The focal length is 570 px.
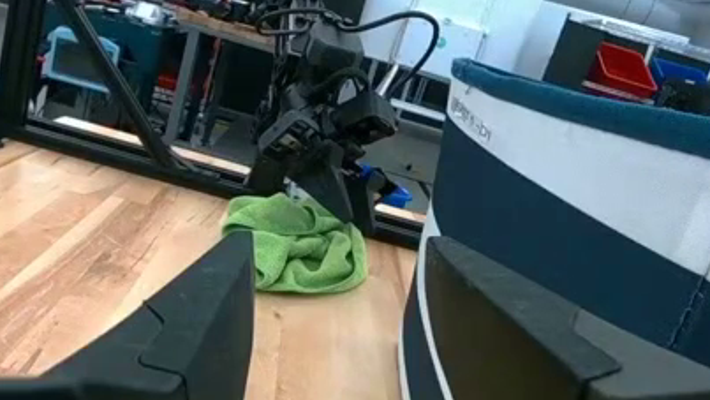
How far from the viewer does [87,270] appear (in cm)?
49.1

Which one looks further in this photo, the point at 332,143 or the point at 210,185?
the point at 210,185

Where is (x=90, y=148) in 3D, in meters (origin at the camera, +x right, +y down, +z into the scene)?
(-0.336, -0.064, 0.690)

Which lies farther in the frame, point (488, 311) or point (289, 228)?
point (289, 228)

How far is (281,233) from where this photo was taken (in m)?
0.62

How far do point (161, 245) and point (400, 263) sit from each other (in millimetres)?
304

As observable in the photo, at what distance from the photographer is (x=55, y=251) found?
0.50 meters

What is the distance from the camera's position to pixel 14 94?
0.63m

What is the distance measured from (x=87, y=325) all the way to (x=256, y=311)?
146mm

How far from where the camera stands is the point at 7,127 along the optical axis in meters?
0.64

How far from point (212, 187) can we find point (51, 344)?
36.3cm

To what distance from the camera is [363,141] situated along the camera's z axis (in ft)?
2.09

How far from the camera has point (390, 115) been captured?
2.073 ft

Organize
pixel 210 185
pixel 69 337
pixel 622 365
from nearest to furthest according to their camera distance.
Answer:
pixel 622 365 < pixel 69 337 < pixel 210 185

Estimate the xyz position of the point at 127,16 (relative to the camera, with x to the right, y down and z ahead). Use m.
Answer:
(-0.678, -0.546, 1.607)

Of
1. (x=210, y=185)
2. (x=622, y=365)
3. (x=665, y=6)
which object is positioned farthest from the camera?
(x=665, y=6)

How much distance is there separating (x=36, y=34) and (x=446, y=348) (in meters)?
0.69

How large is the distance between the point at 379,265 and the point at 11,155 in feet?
1.56

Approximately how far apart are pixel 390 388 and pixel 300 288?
0.446 ft

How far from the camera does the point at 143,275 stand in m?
0.52

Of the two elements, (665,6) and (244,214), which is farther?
(665,6)

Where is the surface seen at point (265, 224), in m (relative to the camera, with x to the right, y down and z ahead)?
(-0.099, 0.026, 0.617)

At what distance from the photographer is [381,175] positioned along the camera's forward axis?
2.292 feet
